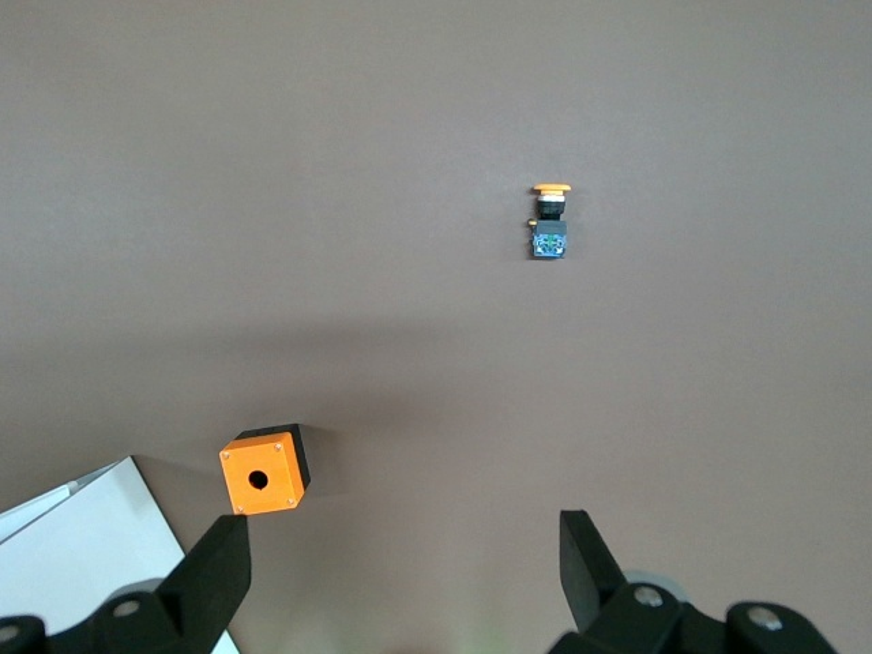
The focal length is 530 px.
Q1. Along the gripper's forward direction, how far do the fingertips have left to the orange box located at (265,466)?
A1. Approximately 0.391 m.

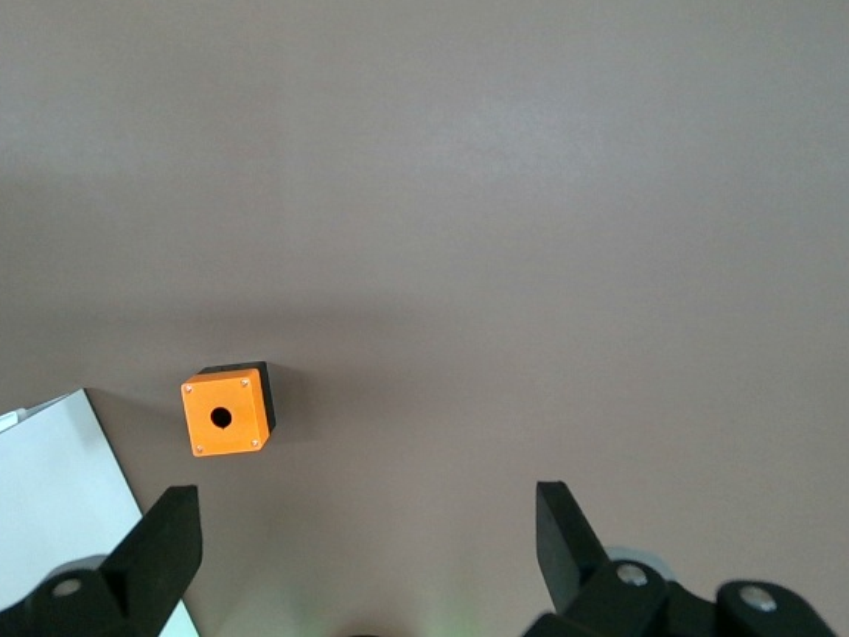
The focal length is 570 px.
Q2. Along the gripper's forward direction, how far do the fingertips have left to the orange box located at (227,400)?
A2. Approximately 0.393 m.

